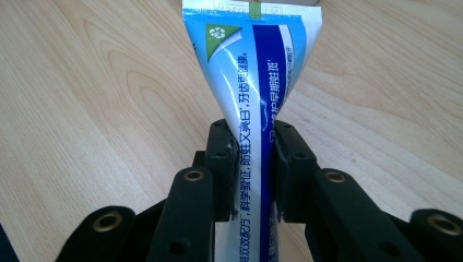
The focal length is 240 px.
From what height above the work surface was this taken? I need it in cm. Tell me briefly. It's 16.9 cm up.
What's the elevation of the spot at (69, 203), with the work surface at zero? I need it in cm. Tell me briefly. It's 0.0 cm up.
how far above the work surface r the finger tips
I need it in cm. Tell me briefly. The drop is 5.9 cm.
